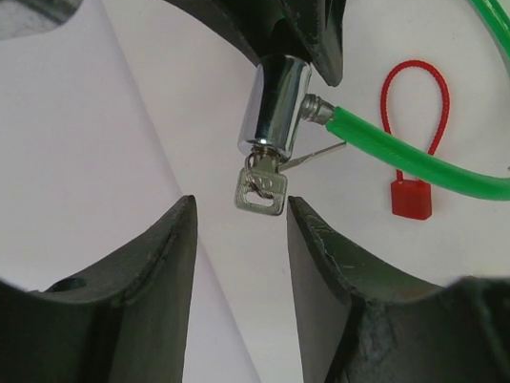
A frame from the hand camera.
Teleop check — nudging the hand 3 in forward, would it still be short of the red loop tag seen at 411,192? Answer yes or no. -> yes
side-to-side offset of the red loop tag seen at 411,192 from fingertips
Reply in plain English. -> 6.0 in to the right, more or less.
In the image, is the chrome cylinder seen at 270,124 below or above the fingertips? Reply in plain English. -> The chrome cylinder seen at 270,124 appears above the fingertips in the image.
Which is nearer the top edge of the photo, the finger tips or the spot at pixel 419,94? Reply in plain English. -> The spot at pixel 419,94 is closer to the top edge than the finger tips.
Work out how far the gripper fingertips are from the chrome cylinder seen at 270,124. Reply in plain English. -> approx 1.3 in
